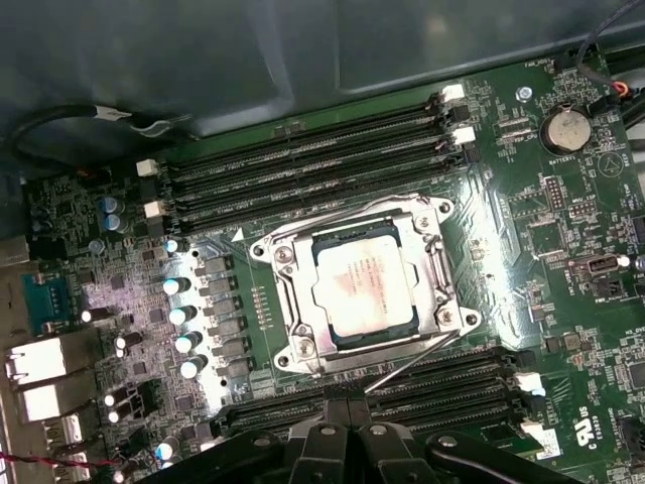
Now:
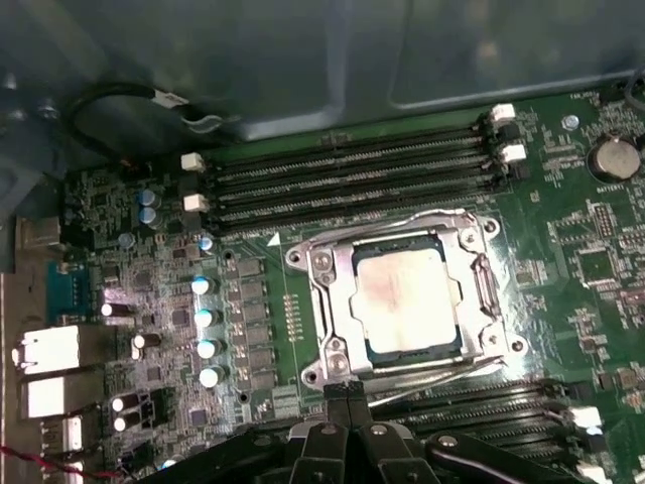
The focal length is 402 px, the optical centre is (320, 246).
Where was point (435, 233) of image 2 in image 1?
[391, 219]
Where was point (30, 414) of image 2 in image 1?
[30, 419]
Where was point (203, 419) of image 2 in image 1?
[189, 405]
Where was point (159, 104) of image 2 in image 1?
[103, 118]
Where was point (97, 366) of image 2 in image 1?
[86, 366]
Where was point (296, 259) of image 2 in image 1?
[260, 253]
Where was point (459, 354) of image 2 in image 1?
[416, 332]
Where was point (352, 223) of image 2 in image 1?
[311, 213]
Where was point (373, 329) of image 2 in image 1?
[336, 314]
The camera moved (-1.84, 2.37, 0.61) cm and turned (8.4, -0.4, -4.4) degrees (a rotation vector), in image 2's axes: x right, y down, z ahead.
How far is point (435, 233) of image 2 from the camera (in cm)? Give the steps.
In image 1: (391, 219)
Lens distortion: small
Corrected for the turn = (391, 219) rotated by (-8.4, 0.4, 4.4) degrees = (394, 284)
Shift in y = 284 − 233 = 51 px
Pixels from centre = 284 − 246 = 38 px
Depth = (focal length × move down − pixels from centre × move ahead) ÷ shift = (402 × 2.37 − 38 × 0.61) ÷ 51 = (952.74 − 23.18) ÷ 51 = 929.56 ÷ 51 = 18.2 cm
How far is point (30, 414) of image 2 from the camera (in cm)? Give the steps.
In image 1: (30, 419)
Lens distortion: small
Corrected for the turn = (30, 419) rotated by (-8.4, 0.4, 4.4) degrees = (-3, 468)
Shift in y = 468 − 414 = 54 px
Pixels from centre = 468 − 246 = 222 px
Depth = (focal length × move down − pixels from centre × move ahead) ÷ shift = (402 × 2.37 − 222 × 0.61) ÷ 54 = (952.74 − 135.42) ÷ 54 = 817.32 ÷ 54 = 15.1 cm
